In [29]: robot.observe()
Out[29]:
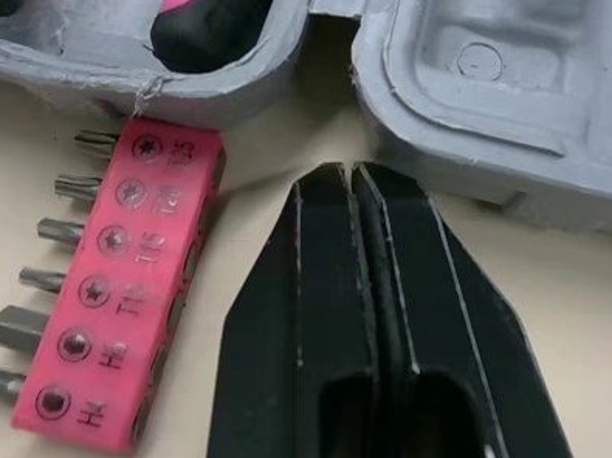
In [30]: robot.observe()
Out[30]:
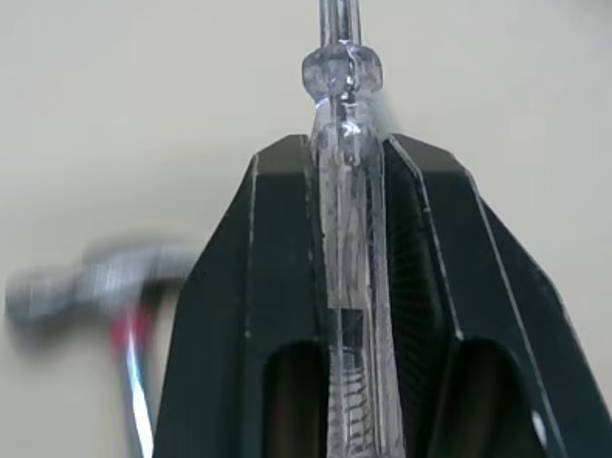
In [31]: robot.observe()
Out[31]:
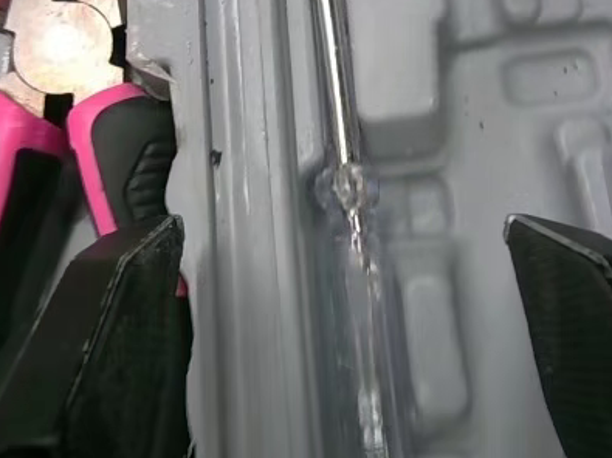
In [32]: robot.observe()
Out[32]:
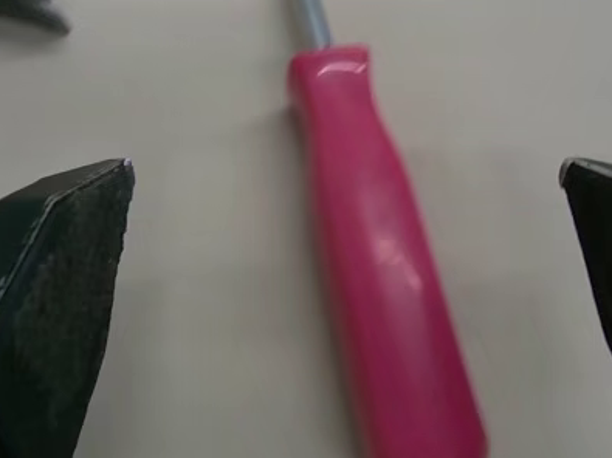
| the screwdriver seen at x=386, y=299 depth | 118 millimeters |
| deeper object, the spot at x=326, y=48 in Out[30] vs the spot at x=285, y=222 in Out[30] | The spot at x=326, y=48 in Out[30] |
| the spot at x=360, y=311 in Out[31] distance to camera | 113 millimeters |
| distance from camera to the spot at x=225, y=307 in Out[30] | 63 millimeters |
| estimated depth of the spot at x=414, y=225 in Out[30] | 69 millimeters |
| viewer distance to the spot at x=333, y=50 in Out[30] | 102 millimeters |
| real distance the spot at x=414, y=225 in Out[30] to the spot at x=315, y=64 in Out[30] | 46 millimeters |
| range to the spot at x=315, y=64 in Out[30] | 104 millimeters |
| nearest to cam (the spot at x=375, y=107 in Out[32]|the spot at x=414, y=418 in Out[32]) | The spot at x=414, y=418 in Out[32] |
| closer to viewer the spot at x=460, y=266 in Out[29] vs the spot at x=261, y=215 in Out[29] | The spot at x=460, y=266 in Out[29] |
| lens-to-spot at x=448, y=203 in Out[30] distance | 70 millimeters |
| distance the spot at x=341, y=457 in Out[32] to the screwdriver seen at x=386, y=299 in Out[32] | 33 millimeters |
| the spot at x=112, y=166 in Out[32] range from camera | 94 millimeters |
